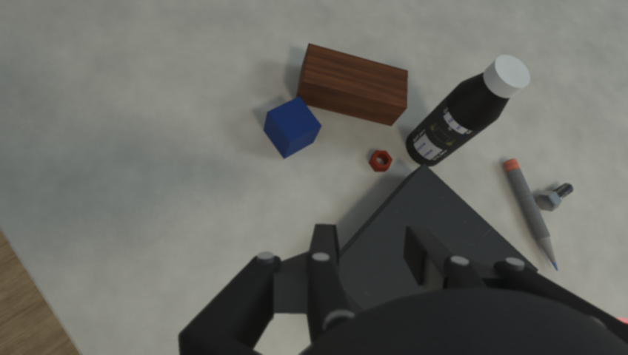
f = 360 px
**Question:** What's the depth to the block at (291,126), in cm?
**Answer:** 31.2 centimeters.

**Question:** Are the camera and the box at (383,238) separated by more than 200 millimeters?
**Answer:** Yes.

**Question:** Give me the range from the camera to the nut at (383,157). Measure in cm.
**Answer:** 35.9 centimeters.

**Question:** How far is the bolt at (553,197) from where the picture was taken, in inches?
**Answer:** 14.7 inches.

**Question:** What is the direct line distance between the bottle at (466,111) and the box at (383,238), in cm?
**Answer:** 12.4 centimeters.

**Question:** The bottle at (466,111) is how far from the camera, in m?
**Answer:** 0.290 meters.

